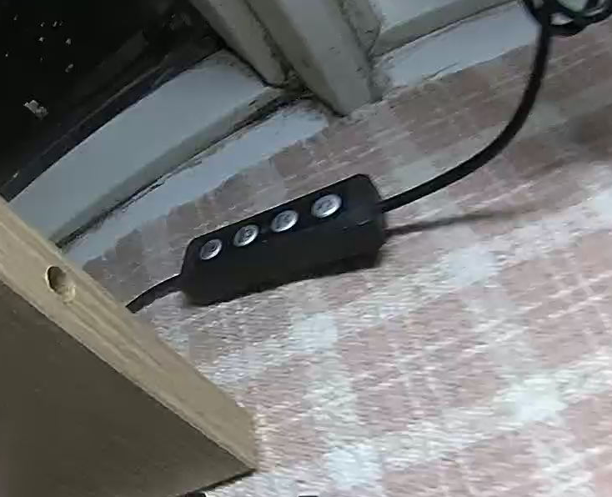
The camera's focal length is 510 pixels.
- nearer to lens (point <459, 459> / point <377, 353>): point <459, 459>
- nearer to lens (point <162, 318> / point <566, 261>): point <566, 261>
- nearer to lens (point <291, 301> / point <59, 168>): point <291, 301>
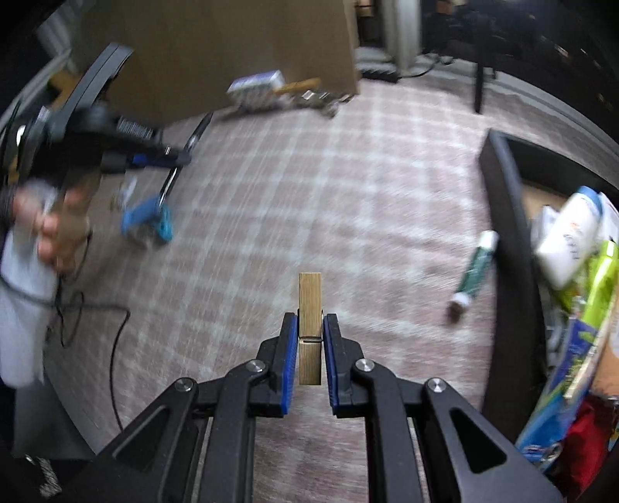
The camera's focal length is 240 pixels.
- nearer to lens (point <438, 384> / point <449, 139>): point <438, 384>
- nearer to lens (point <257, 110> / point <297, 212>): point <297, 212>
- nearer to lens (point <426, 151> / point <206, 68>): point <426, 151>
